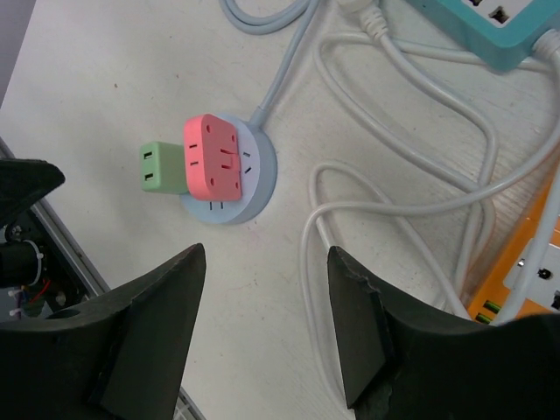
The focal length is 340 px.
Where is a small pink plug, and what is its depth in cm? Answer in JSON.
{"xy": [213, 164], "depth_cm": 25.4}
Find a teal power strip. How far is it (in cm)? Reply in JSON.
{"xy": [499, 30], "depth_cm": 19.9}
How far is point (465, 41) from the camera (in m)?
0.230
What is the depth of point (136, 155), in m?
0.407
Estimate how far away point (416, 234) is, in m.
0.240
